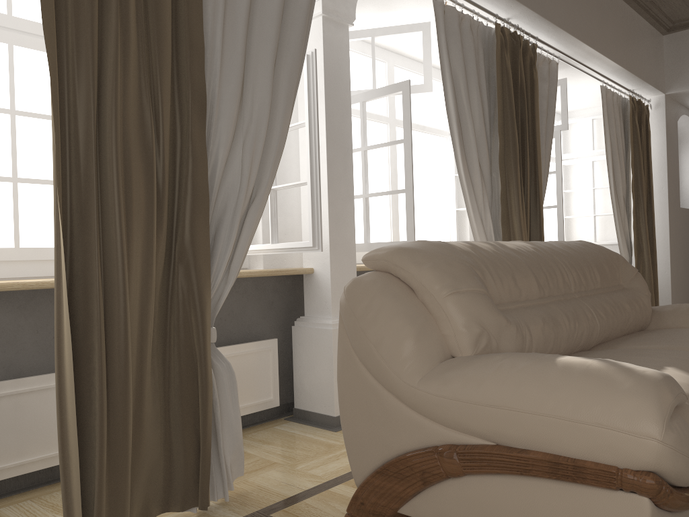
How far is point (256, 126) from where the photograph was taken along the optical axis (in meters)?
2.23

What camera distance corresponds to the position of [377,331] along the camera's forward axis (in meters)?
1.84

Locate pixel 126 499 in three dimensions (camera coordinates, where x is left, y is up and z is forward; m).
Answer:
(0.63, -0.69, 1.72)

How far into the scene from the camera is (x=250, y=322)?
311 cm

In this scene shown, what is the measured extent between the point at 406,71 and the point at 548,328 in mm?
2834

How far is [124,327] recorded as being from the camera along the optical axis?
1.73 metres

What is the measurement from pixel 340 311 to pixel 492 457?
70 centimetres

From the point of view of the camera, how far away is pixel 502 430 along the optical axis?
152cm

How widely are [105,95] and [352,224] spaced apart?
1.63 m

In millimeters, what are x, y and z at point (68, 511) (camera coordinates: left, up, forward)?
(780, -713, 1684)

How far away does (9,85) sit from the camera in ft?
7.81

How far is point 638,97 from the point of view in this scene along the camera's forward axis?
5.42 m

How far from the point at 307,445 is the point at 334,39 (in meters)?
2.03

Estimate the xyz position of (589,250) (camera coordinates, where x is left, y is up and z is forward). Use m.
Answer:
(-1.17, 0.04, 2.86)

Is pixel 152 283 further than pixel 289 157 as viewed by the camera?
No

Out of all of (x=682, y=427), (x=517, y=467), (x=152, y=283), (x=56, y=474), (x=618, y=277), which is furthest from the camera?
(x=618, y=277)

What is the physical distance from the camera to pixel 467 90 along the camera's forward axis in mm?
3316

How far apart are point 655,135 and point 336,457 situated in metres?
4.82

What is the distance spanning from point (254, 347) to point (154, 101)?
57.3 inches

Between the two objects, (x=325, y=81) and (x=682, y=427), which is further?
(x=325, y=81)

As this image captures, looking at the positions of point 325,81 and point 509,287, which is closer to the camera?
point 509,287

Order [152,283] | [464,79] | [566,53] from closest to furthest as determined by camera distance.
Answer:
[152,283]
[464,79]
[566,53]

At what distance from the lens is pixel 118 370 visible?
1717mm
